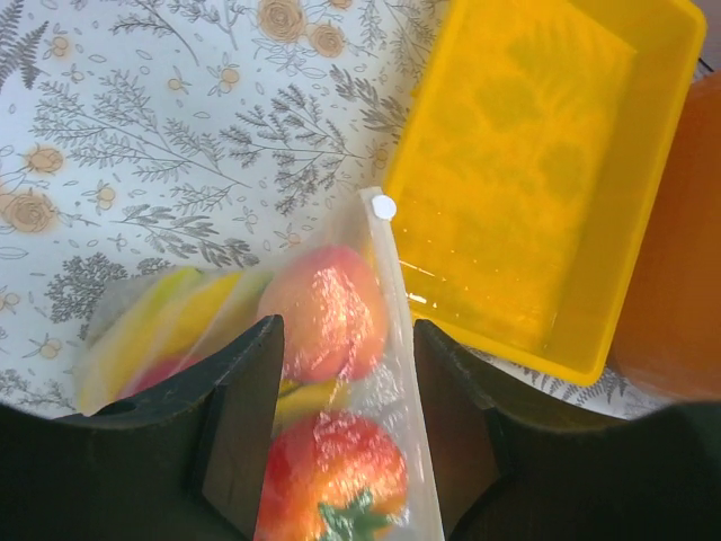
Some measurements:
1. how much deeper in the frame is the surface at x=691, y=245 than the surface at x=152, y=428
The gap is 13.0 inches.
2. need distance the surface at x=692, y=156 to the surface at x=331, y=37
Estimated: 14.0 inches.
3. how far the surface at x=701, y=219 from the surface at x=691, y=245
Around 0.9 inches.
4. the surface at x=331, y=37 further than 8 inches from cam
Yes
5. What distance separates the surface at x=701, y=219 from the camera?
15.1 inches.
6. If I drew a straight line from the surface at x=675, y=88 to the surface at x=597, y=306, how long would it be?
Straight line: 8.6 inches.
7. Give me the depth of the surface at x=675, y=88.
About 16.2 inches from the camera.
